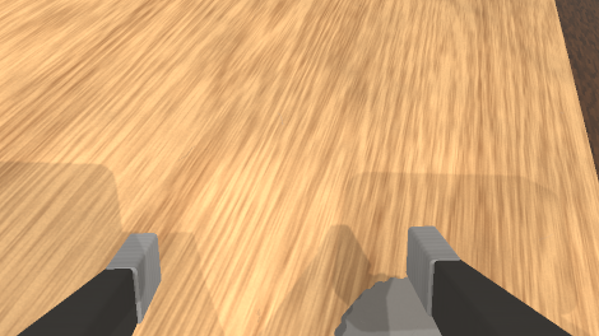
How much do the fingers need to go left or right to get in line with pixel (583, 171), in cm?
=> 14.5 centimeters right.
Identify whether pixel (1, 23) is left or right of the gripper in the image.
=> Left.
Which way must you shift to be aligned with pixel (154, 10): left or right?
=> Left.
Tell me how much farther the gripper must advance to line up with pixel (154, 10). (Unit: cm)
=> 11.7 centimeters.
